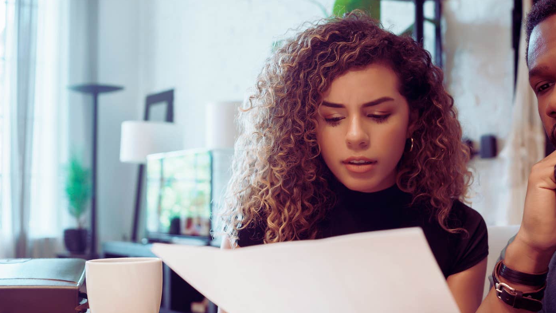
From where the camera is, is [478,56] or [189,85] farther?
[189,85]

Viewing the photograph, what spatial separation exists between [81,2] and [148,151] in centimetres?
168

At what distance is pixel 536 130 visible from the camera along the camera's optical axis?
7.24ft

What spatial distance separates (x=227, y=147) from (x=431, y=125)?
6.97 feet

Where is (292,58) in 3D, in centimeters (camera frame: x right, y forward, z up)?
(3, 124, 20)

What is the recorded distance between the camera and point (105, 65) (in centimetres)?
516

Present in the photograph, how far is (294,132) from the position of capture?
119 centimetres

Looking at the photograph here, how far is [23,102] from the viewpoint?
4.61m

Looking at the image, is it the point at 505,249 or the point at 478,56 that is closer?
the point at 505,249

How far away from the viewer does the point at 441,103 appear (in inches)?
49.7

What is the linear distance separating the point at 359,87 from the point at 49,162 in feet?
13.5

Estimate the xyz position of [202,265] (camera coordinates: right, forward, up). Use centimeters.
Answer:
(-6, 50, -9)

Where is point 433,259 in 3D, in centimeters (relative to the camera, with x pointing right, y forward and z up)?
(10, 38, -7)

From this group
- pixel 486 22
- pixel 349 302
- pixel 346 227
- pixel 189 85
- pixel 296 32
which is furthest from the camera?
pixel 189 85

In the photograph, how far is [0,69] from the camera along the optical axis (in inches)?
183

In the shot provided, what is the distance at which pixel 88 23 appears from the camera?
503 cm

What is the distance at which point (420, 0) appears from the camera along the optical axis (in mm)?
2409

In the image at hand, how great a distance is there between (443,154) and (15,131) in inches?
160

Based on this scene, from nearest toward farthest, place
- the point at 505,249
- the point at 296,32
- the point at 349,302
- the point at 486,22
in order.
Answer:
1. the point at 349,302
2. the point at 505,249
3. the point at 296,32
4. the point at 486,22

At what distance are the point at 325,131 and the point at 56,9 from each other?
4.35m

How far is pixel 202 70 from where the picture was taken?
454 cm

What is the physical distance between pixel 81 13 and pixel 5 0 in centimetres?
56
